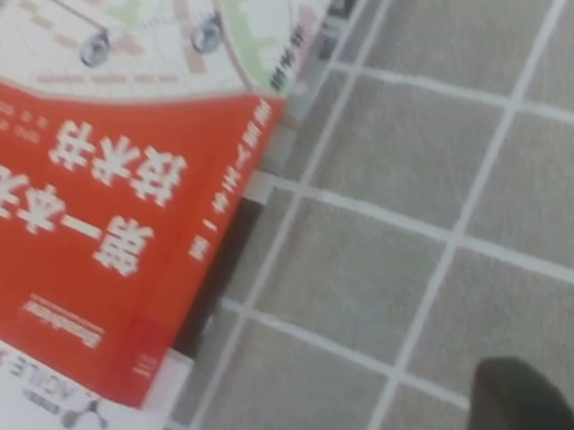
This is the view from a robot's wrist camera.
- the spot at pixel (x=217, y=50) observed depth (millimetres): 278
- the spot at pixel (x=166, y=156) depth value (millimetres): 272
- viewer distance to the spot at pixel (x=168, y=129) (millimetres): 275
- distance the spot at pixel (x=427, y=92) to the spot at pixel (x=539, y=295) (millimetres): 66
- distance from camera to the spot at pixel (x=427, y=92) (millimetres): 271
